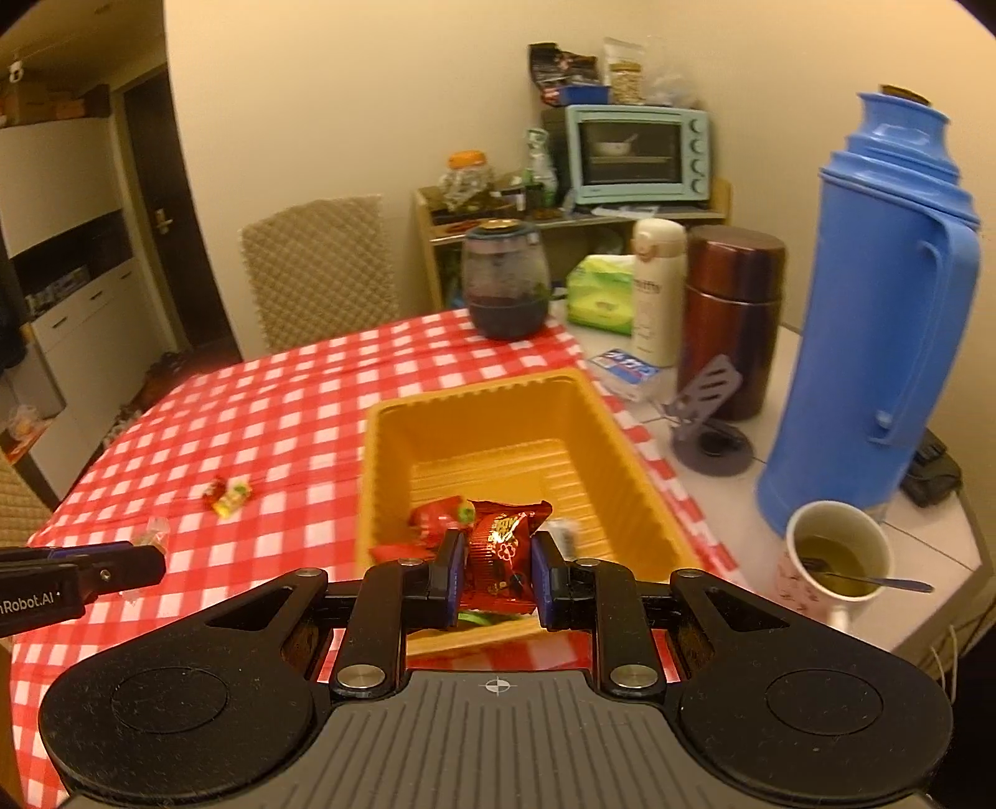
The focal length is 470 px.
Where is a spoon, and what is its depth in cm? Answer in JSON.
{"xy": [817, 565], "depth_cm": 27.2}
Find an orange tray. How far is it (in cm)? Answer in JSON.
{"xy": [537, 436], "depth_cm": 47.6}
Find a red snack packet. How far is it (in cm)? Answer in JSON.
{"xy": [499, 563], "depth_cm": 13.3}
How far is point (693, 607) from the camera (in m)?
0.074
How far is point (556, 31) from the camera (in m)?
1.100
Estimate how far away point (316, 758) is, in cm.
4.0
